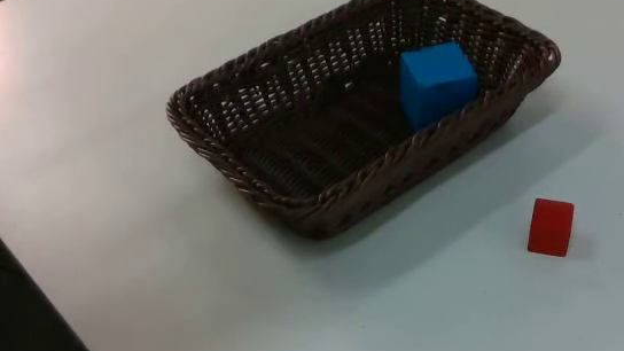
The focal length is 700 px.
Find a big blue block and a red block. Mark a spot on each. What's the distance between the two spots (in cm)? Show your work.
Big blue block: pixel (439, 83), depth ≈ 55.9 cm
Red block: pixel (552, 220), depth ≈ 50.2 cm
Offset across the image ≈ 13.7 cm
Depth offset = 55.9 - 50.2 = 5.7 cm
Straight-line distance = sqrt(offset across the image^2 + depth offset^2) = sqrt(13.7^2 + 5.7^2) = 14.8 cm
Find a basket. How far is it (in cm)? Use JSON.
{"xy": [299, 119], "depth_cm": 63.0}
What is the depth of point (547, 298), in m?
0.492
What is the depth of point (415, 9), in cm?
66.3
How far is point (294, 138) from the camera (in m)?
0.613
